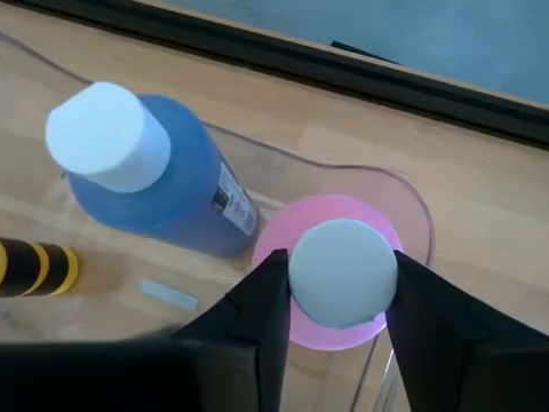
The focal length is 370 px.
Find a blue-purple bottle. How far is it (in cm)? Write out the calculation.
Pixel: (156, 188)
Edge pixels: (136, 233), (172, 100)
Apparent size = sqrt((172 - 136)**2 + (233 - 100)**2) = 138 px
True size ~ 4.7 cm
Distance = focal length * true size / apparent size = 370 * 4.7 / 138 = 12.6 cm
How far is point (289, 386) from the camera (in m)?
0.241
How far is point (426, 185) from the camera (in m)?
0.267
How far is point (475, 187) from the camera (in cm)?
26.6
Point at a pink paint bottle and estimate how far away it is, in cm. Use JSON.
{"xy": [316, 210], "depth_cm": 11.9}
